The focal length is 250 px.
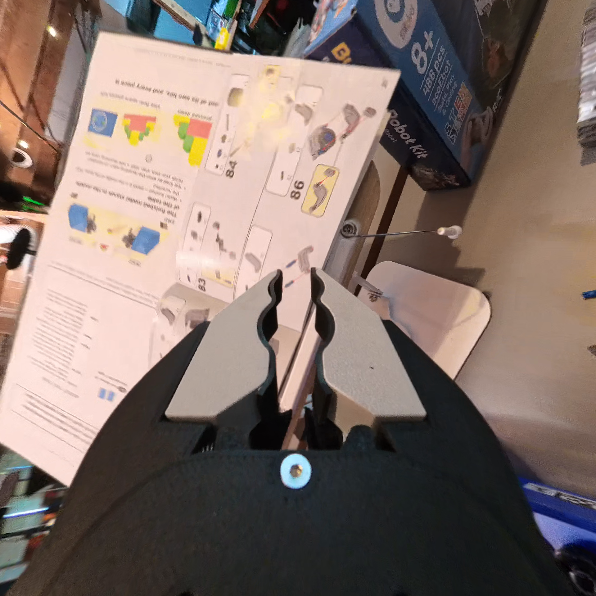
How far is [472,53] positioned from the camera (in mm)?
232

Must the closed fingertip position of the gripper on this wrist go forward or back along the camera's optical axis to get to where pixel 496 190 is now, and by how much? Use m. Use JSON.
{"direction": "forward", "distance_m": 0.121}

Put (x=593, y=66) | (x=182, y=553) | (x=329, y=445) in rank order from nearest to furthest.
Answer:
(x=182, y=553)
(x=593, y=66)
(x=329, y=445)

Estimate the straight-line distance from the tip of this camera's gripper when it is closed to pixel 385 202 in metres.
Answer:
0.313

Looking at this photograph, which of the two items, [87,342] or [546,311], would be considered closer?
[546,311]

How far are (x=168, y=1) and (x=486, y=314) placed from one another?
7.186 meters

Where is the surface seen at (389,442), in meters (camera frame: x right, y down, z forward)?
(0.021, 0.034, 0.059)

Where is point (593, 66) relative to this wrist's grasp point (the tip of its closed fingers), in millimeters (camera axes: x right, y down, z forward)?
(219, -157, 34)

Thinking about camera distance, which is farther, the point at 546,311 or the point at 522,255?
the point at 522,255

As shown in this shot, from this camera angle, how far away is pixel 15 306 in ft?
16.209

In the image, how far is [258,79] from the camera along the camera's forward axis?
21.0cm

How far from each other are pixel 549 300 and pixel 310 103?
10.33 inches

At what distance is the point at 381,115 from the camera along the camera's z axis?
0.610ft

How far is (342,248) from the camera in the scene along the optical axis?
0.598 feet

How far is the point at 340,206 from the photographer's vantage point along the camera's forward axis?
185 millimetres

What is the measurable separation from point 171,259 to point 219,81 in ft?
0.524

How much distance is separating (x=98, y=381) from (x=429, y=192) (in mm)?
443

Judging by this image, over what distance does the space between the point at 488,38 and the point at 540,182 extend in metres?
0.146

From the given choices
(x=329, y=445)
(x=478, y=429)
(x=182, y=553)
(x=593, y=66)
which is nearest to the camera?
(x=182, y=553)

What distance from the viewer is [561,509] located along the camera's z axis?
0.410ft

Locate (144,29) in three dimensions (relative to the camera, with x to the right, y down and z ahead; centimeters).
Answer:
(-306.7, -535.0, 498.5)

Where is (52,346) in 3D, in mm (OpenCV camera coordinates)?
(-248, 49, 252)

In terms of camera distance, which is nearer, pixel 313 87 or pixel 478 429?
pixel 478 429

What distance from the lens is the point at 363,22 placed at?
0.165 metres

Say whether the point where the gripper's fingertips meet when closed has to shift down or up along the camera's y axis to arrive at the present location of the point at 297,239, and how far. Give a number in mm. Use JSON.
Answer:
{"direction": "up", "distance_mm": 29}

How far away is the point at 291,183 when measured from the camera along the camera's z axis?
0.197 metres

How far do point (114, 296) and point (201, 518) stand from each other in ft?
0.833
